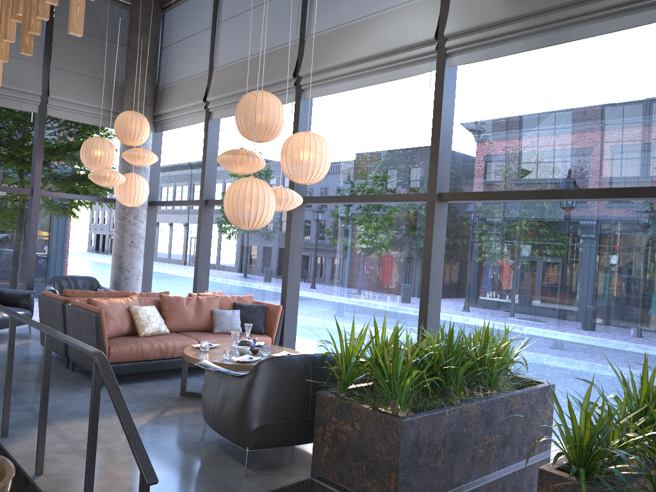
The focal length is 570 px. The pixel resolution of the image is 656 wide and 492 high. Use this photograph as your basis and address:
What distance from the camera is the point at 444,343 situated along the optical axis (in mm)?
4120

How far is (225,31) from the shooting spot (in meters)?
8.12

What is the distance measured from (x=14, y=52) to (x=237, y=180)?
558cm

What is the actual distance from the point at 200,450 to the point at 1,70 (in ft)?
16.8

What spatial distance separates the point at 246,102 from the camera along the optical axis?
5.14 meters

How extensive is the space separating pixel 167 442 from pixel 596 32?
14.3 feet

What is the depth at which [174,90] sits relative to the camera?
909 centimetres

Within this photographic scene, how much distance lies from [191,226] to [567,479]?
42958mm

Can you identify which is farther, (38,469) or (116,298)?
(116,298)

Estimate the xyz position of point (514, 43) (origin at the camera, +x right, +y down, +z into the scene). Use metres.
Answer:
(1.57, -1.70, 4.78)

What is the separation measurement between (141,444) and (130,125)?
19.8 feet

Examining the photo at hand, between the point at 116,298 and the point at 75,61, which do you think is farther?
the point at 75,61

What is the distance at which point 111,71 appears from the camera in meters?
9.39

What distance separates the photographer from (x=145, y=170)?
9.30 metres

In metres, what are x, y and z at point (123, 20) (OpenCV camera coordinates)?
(-3.41, -3.77, 9.50)

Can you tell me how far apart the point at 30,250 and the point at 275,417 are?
6.68m

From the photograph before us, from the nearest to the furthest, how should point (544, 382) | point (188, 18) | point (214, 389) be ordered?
point (214, 389)
point (544, 382)
point (188, 18)

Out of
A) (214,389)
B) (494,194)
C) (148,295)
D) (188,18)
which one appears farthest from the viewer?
(188,18)

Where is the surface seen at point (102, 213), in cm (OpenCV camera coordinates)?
(-2260, -330, 5686)

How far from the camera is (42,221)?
16.7 meters

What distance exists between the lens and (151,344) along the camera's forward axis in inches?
221

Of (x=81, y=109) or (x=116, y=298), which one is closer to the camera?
(x=116, y=298)

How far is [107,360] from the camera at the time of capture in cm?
276
